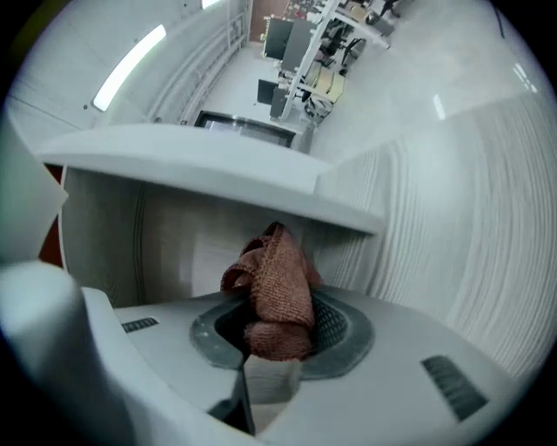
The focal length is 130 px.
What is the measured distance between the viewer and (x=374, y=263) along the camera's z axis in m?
0.09

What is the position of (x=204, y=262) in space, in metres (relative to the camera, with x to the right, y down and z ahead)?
(-0.118, 0.067, 0.183)

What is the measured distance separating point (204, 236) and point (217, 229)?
0.077 ft

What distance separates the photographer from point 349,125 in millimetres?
1291

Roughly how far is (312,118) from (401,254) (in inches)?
116.33

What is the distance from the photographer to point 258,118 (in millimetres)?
2578

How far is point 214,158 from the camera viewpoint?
17.5cm

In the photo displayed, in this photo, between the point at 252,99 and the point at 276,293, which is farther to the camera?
the point at 252,99

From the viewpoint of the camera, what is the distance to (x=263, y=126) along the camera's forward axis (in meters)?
2.65

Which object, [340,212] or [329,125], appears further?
[329,125]

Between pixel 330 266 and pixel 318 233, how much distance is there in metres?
0.05

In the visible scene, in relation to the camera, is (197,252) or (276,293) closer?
(276,293)

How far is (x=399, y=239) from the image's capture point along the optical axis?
0.225 ft

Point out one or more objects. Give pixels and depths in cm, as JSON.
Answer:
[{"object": "reddish-brown cloth", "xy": [278, 295], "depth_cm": 7.8}]

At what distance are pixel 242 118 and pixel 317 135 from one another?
69.34 inches

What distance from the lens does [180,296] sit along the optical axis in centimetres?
17.6

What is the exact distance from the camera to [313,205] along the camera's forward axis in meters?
0.07

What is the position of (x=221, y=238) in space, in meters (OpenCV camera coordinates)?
(-0.089, 0.028, 0.186)
